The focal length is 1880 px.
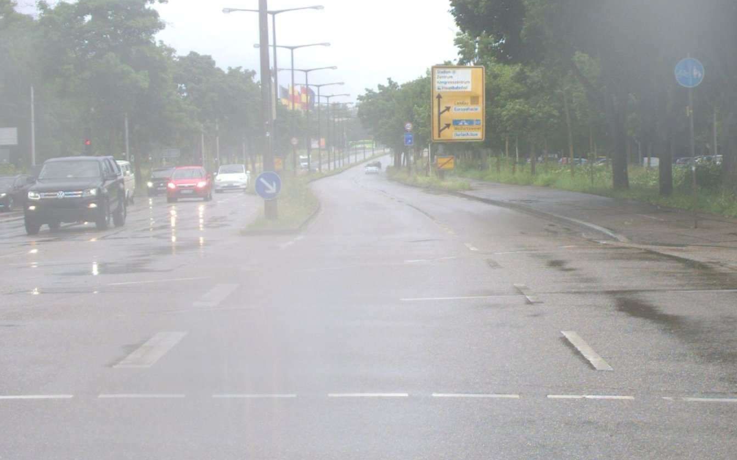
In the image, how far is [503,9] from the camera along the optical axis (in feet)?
205

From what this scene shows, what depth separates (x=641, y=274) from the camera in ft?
75.9

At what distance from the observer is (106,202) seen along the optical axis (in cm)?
4479

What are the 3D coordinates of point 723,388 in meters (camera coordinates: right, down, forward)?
(2.31, 1.03, 12.25)

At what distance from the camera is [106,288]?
69.6 ft

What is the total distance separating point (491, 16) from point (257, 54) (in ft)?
89.6

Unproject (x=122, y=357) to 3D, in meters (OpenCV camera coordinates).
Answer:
(-1.85, 0.96, 14.24)

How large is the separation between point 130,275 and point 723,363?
1123 centimetres

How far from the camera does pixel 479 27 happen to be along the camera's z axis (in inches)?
2591

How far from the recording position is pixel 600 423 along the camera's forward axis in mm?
10916

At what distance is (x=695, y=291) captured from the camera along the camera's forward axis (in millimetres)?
19854

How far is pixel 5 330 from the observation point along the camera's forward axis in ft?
54.7

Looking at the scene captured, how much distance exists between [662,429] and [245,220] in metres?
29.4

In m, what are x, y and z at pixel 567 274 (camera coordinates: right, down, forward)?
(2.48, 0.55, 23.34)

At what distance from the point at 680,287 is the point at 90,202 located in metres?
25.5

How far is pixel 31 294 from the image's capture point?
68.3ft

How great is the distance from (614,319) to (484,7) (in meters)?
49.1
